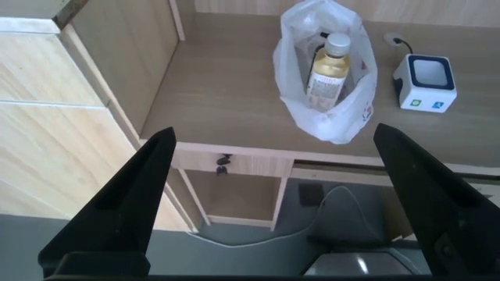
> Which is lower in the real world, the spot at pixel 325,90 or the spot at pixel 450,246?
The spot at pixel 325,90 is lower.
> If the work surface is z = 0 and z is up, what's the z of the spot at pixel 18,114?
Its height is 3 inches.
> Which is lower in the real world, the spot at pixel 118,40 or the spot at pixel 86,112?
The spot at pixel 86,112 is lower.
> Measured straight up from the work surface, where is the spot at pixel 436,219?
It's 14 inches up.
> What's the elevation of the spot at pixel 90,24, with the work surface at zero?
It's 9 inches up.
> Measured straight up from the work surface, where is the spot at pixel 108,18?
Its height is 8 inches.
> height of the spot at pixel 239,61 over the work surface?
It's 0 inches up.
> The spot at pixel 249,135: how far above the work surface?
Its height is 0 inches.
